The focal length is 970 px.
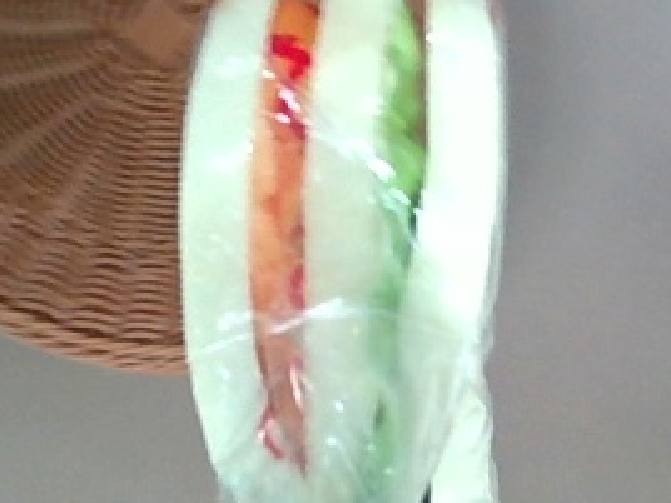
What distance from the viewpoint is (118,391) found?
1.733 feet

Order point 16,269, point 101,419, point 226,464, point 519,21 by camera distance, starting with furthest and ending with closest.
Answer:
point 101,419
point 16,269
point 519,21
point 226,464

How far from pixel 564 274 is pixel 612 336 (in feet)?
0.138

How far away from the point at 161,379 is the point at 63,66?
0.555ft

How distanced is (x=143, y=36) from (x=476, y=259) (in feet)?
1.089

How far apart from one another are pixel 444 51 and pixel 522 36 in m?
0.300

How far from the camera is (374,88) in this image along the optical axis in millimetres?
141

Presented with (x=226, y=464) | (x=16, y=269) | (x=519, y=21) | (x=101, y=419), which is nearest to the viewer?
(x=226, y=464)

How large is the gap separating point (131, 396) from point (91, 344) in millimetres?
81

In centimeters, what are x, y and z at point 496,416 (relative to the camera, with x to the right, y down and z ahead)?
(8.4, 8.6, 50.4)

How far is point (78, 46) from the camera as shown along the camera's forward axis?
44.2 centimetres

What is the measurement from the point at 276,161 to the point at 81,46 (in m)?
0.328

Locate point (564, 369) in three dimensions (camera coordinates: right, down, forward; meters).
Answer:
(0.117, 0.060, 0.487)

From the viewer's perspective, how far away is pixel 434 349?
0.134 metres

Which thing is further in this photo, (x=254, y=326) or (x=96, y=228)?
(x=96, y=228)

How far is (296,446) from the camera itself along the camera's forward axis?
13.4cm

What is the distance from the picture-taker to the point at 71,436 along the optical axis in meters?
0.543

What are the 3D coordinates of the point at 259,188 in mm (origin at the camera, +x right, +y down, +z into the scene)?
(-10, -9, 140)

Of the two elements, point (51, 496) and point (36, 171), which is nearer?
point (36, 171)

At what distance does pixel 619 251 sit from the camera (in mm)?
459

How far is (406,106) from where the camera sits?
0.465 ft

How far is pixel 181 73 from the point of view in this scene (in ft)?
1.444

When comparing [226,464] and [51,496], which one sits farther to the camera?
[51,496]
